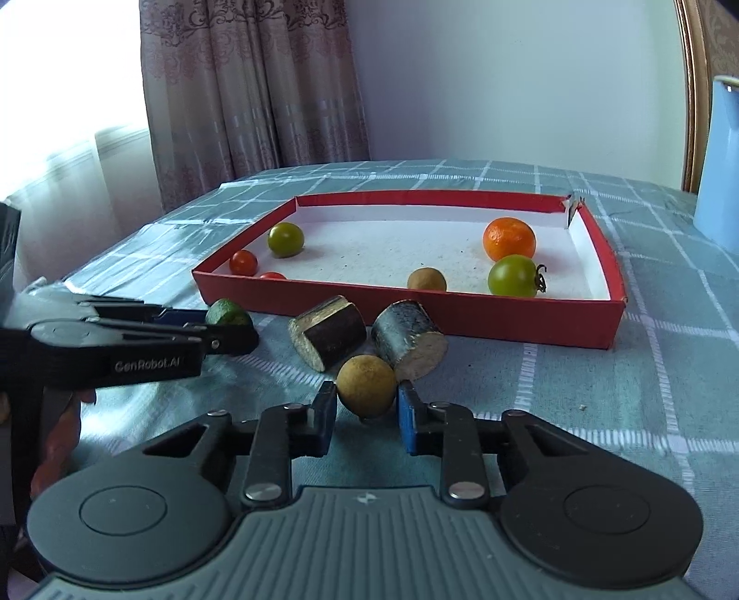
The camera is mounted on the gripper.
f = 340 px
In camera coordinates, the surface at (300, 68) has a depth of 105.3 cm.
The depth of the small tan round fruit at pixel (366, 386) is 13.2 cm.
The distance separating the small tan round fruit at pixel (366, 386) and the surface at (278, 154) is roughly 115.4 cm.
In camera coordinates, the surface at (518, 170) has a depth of 53.6 cm.
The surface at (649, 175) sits 70.9 cm from the camera.
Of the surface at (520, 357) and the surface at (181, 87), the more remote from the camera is the surface at (181, 87).
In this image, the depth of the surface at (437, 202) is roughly 34.5 cm.
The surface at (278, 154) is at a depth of 109.4 cm.
